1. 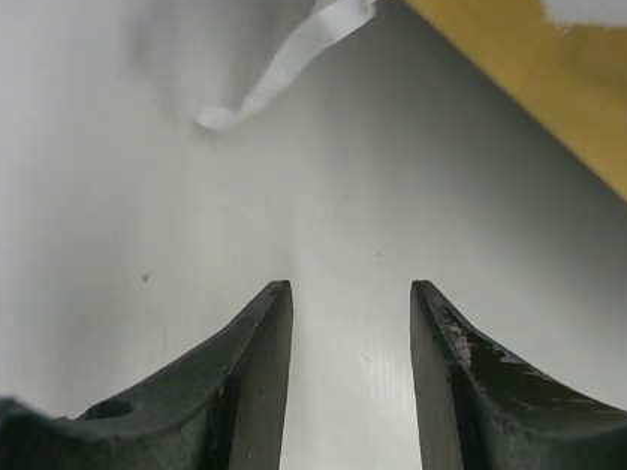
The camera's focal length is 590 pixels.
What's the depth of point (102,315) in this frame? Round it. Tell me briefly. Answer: 22 centimeters from the camera.
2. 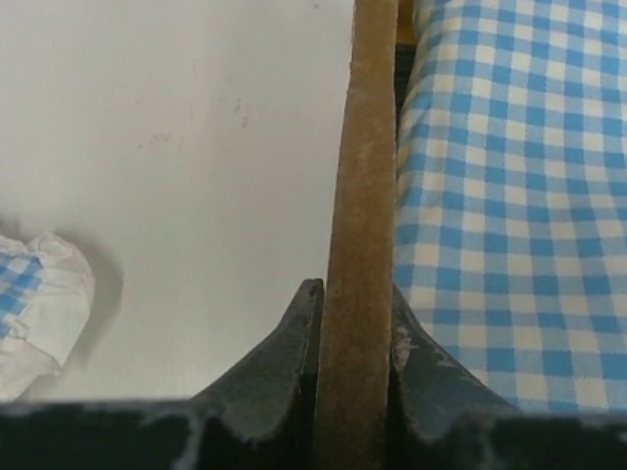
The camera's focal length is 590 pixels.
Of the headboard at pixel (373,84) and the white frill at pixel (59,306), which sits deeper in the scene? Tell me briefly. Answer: Looks like the white frill.
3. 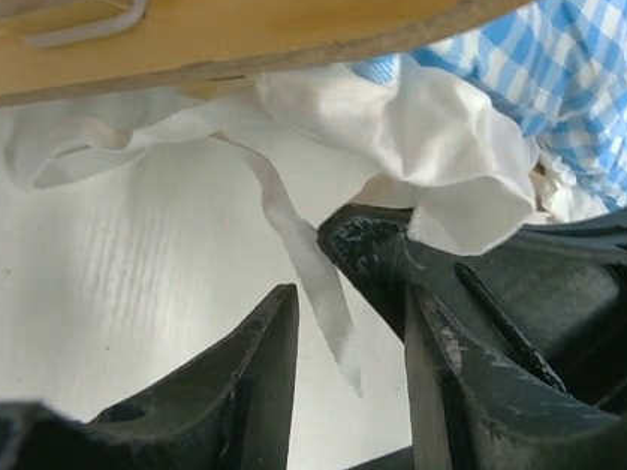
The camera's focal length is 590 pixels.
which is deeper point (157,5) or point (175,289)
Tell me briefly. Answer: Point (175,289) is deeper.
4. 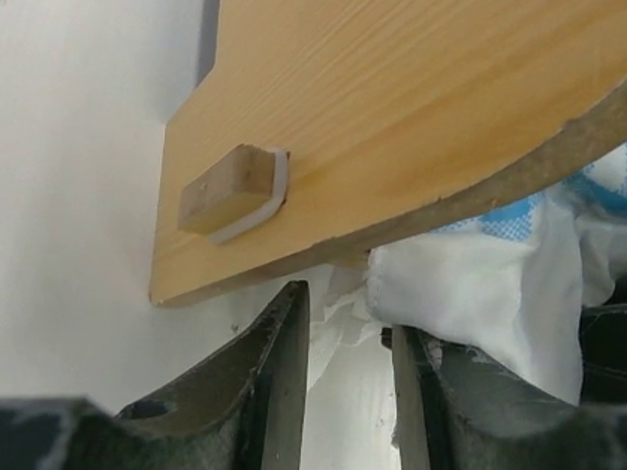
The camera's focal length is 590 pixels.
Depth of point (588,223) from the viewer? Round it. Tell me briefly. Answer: Approximately 13 centimeters.
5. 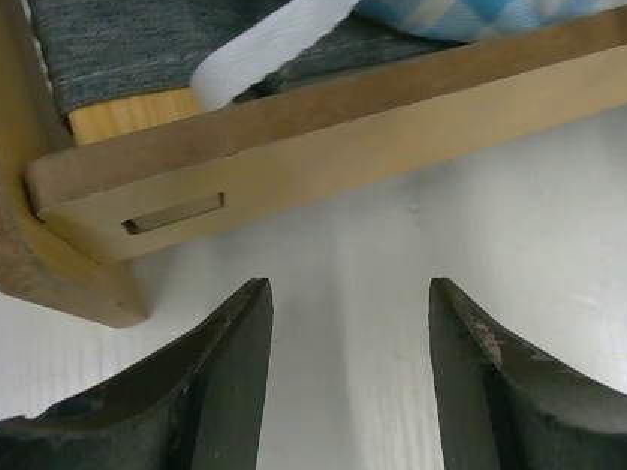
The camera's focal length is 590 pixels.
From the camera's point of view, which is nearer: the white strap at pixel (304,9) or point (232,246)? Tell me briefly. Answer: Pretty sure it's the white strap at pixel (304,9).
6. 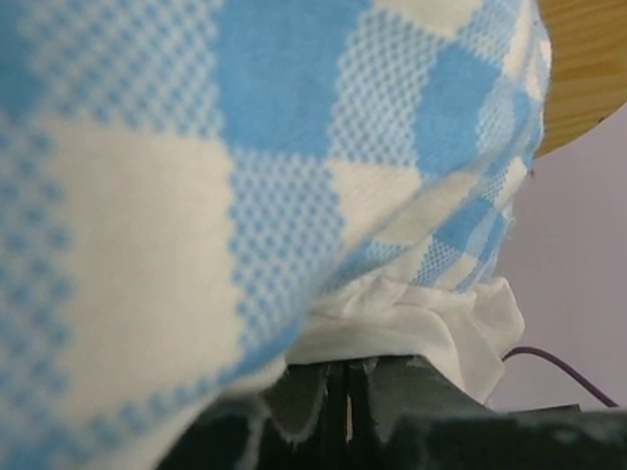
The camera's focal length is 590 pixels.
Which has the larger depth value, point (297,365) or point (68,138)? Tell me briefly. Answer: Point (297,365) sits farther back.
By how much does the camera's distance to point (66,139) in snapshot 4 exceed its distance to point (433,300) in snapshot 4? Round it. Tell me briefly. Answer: Just about 8 centimeters.
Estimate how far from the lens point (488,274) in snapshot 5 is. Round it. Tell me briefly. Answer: Depth: 22 centimeters.
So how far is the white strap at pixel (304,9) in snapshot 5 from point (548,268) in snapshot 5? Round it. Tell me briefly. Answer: Straight line: 16 centimeters.
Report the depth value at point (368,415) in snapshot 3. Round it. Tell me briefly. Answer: That's 37 centimeters.
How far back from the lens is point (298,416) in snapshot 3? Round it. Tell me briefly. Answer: Looks like 31 centimeters.
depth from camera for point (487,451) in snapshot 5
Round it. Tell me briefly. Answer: Maybe 8 centimeters.
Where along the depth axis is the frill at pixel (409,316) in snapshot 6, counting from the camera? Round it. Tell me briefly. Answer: About 11 centimeters from the camera.
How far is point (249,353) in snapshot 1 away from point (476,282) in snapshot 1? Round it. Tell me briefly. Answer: Just about 24 centimeters.
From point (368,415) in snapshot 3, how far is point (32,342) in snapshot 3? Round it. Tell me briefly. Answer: Roughly 24 centimeters in a straight line.
